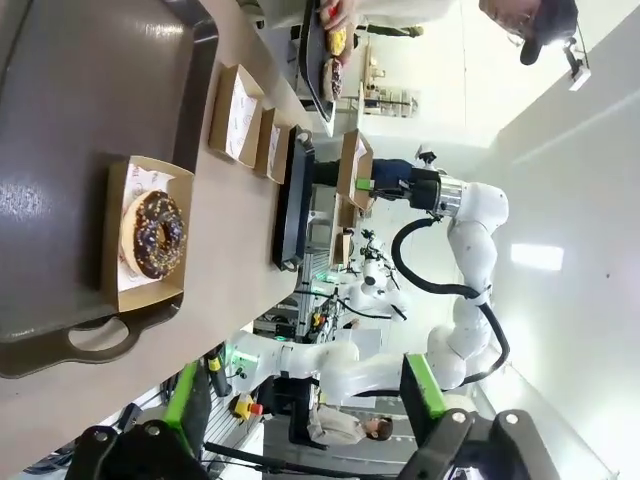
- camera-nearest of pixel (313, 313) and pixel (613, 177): pixel (613, 177)
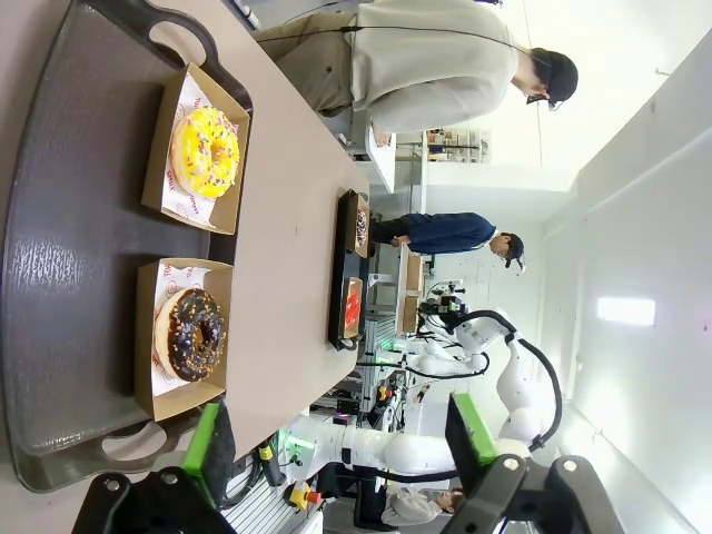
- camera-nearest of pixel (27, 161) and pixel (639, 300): pixel (27, 161)
